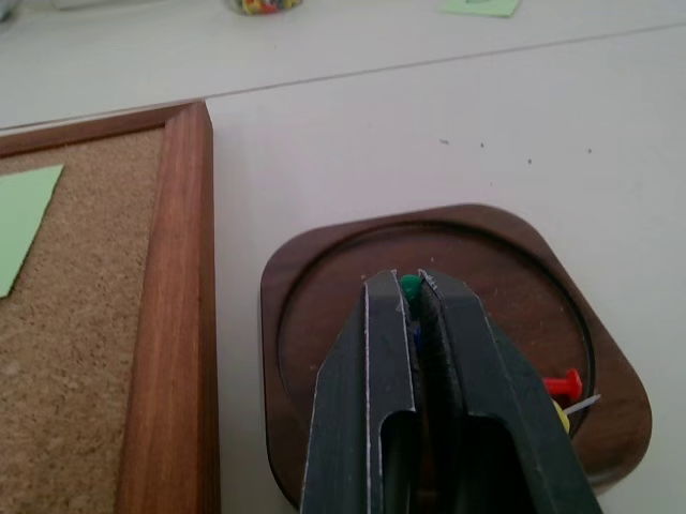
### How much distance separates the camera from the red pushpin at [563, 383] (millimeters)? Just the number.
105

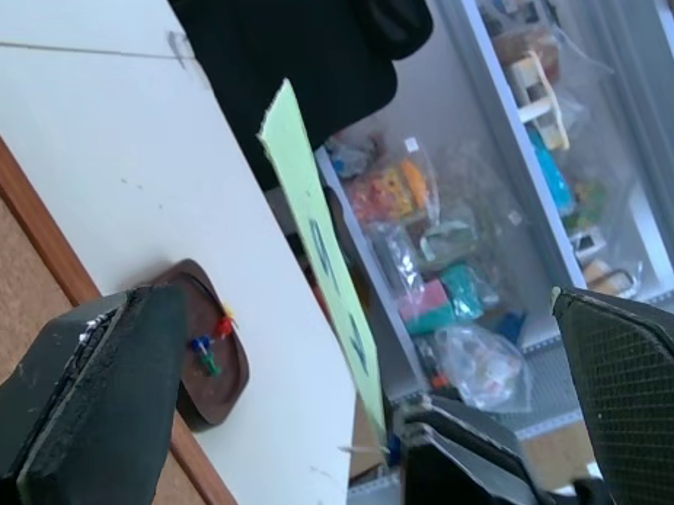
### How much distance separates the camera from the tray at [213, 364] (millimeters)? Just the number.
348

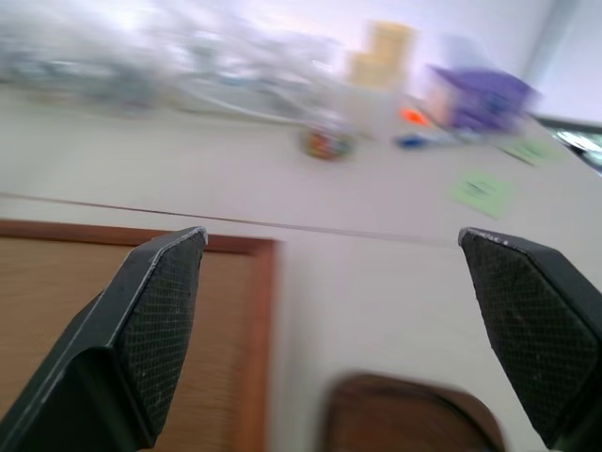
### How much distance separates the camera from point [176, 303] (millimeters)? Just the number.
78

